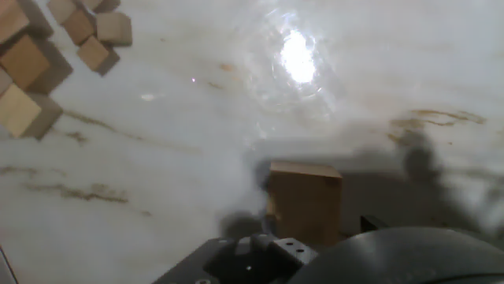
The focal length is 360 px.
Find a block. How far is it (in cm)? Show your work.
Location: (30, 111)
Edge pixels: (10, 131), (39, 94)
Apparent size = sqrt((39 - 10)^2 + (131 - 94)^2) = 47 px
Physical size: about 3.5 cm
Depth = focal length * physical size / apparent size = 360 * 3.5 / 47 = 26.8 cm
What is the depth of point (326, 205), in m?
0.241
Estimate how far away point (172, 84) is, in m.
0.290
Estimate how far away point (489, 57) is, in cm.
27.2
